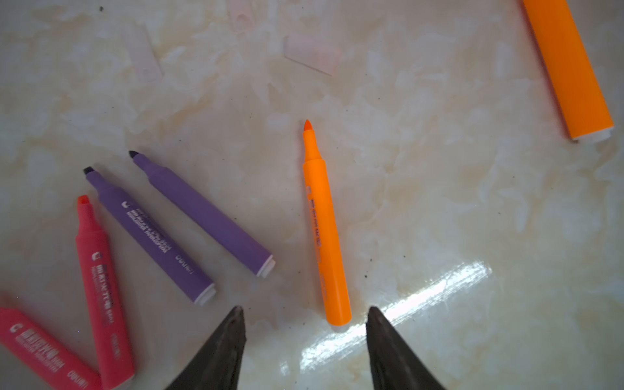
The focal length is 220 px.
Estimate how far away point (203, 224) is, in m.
0.140
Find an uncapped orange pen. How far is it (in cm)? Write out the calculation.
Location: (320, 230)
Opposite edges: (310, 225), (335, 221)
Size in pixels = √((335 - 310)² + (225 - 221)²) = 25 px
Physical size ≈ 1.6 cm
Distance = focal length · physical size / size in pixels = 220 · 1.6 / 25 = 14.1 cm
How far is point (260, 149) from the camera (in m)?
0.153
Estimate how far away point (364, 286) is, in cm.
14.1
